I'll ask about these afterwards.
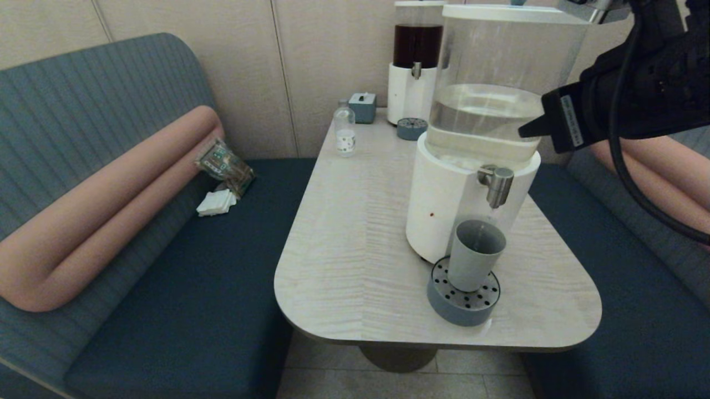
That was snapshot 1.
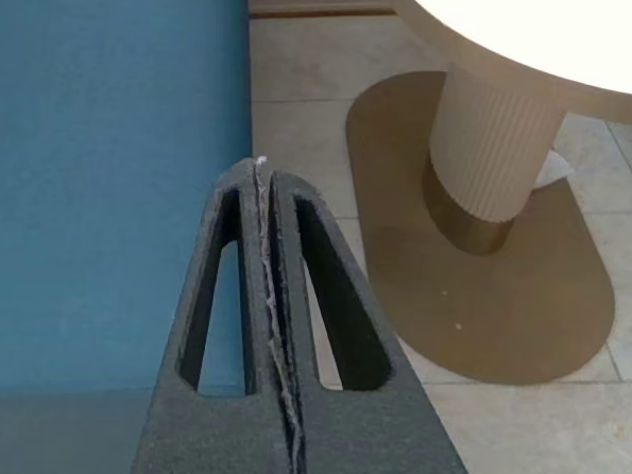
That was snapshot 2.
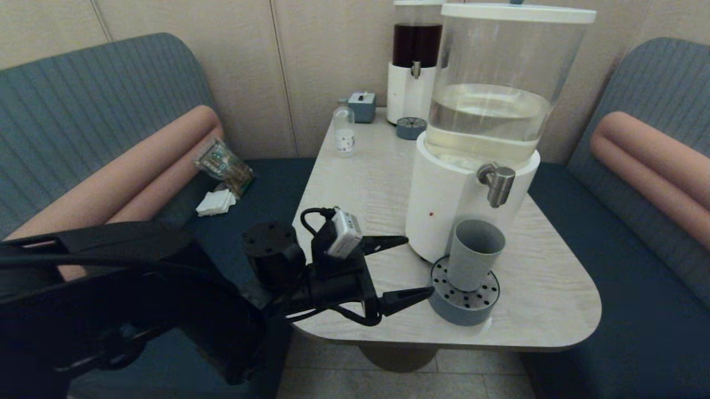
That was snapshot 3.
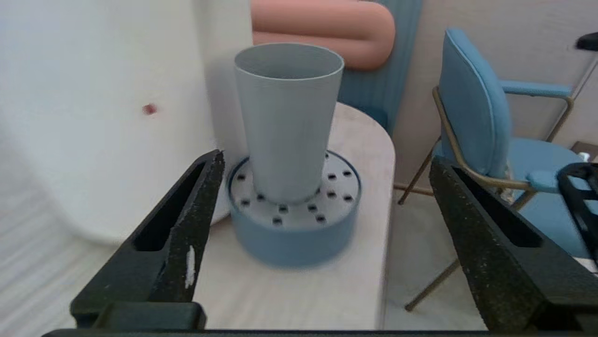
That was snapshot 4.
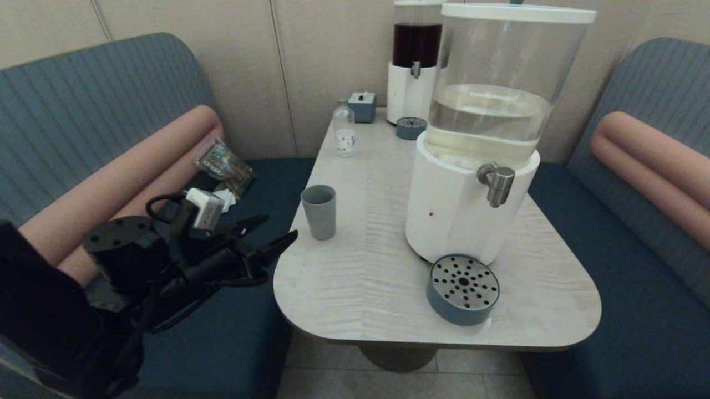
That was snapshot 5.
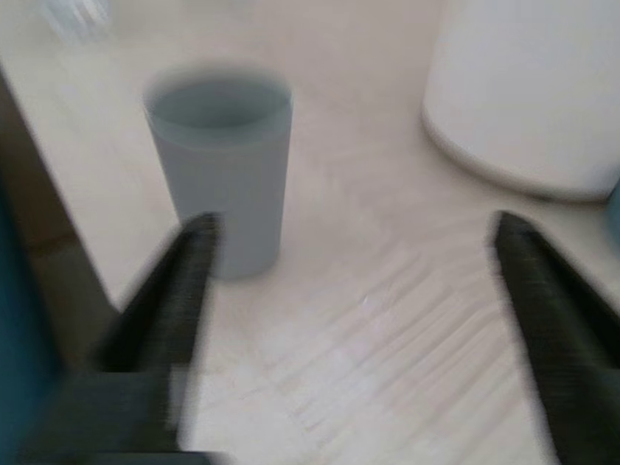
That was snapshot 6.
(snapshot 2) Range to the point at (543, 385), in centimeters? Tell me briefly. 113.2cm or so.
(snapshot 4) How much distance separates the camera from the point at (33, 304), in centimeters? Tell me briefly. 25.6cm.
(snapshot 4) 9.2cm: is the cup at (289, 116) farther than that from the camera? yep
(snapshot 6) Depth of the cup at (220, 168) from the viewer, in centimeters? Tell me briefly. 25.0cm, roughly.
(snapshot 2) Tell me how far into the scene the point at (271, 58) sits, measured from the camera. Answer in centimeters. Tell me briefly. 156.2cm from the camera.
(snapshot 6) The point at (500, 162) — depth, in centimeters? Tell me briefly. I'd estimate 38.7cm.
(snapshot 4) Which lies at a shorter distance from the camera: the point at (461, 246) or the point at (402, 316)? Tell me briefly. Pretty sure it's the point at (461, 246).
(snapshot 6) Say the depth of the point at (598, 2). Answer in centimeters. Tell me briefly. Somewhere near 29.1cm.
